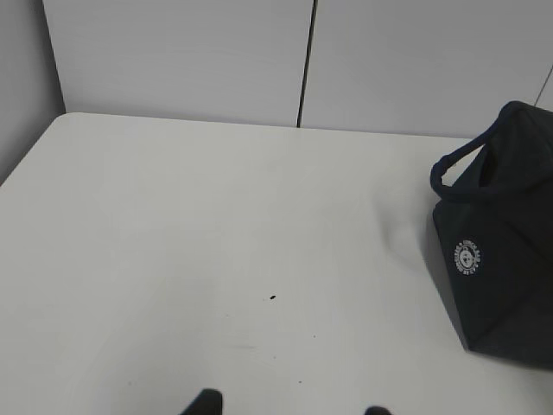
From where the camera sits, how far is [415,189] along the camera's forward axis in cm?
49.4

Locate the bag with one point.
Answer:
(501,258)

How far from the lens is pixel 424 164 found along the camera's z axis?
20.77 inches
